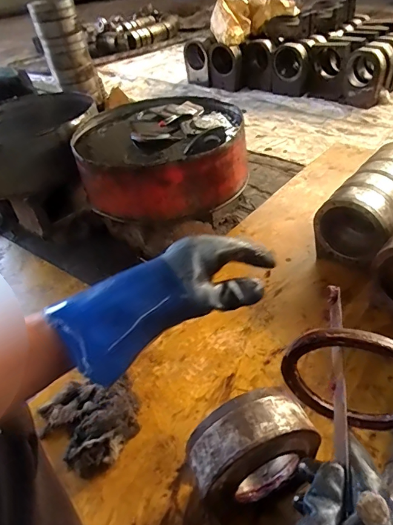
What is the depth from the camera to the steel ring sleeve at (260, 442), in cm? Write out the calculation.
Opposite edges: (195, 485), (306, 414)
Real size parallel to the image plane ≈ 24.2 cm
Apparent size = √((306 - 195)² + (485 - 414)²) = 132 px
Focal length ≈ 410 px
Distance from the camera = focal length × real size / apparent size = 410 × 24.2 / 132 = 75.2 cm
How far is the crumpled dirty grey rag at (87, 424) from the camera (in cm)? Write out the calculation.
Opposite edges: (87, 381), (87, 479)
Real size parallel to the image plane ≈ 22.5 cm
Apparent size = 479 - 381 = 98 px
Distance from the camera = focal length × real size / apparent size = 410 × 22.5 / 98 = 94.1 cm
